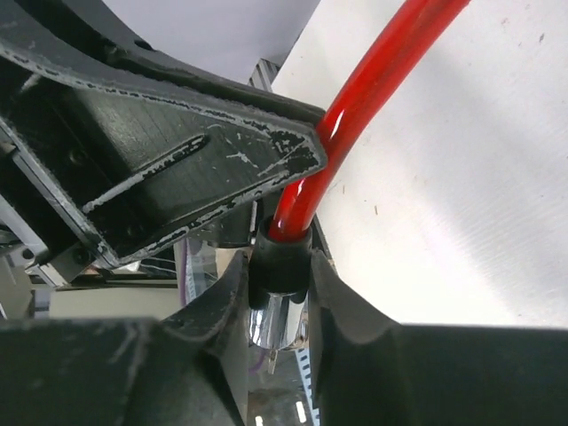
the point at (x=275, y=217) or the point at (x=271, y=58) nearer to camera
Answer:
the point at (x=275, y=217)
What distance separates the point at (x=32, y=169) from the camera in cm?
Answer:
10.9 cm
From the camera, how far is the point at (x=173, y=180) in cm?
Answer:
11.3 cm
